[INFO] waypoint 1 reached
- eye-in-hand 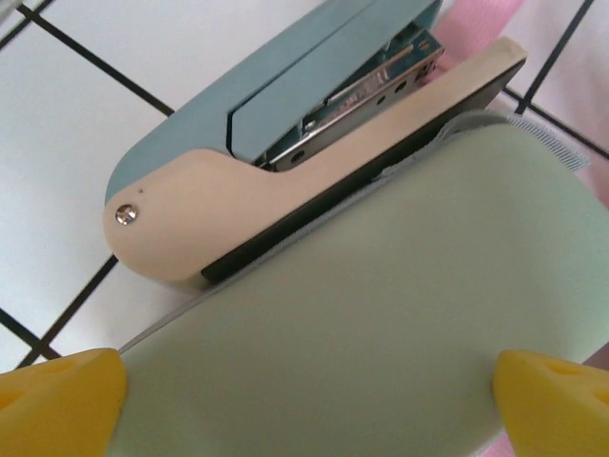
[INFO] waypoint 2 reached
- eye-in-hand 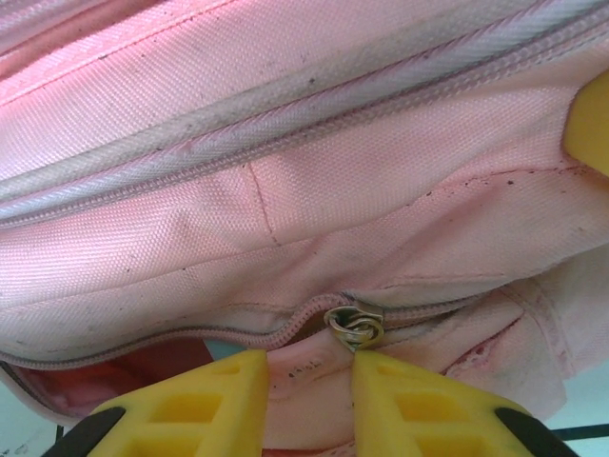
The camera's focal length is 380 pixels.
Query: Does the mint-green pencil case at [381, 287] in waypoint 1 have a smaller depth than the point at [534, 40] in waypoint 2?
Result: Nope.
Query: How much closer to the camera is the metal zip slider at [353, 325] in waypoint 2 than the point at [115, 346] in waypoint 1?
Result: 5 cm.
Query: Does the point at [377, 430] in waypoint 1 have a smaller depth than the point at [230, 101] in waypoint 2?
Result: Nope.
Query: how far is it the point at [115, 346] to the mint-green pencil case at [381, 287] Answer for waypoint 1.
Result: 10 cm.
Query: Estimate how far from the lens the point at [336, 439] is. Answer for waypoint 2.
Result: 10 cm.
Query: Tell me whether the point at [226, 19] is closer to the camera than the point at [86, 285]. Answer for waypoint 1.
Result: Nope.
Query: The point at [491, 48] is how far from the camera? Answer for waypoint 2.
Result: 6 cm.
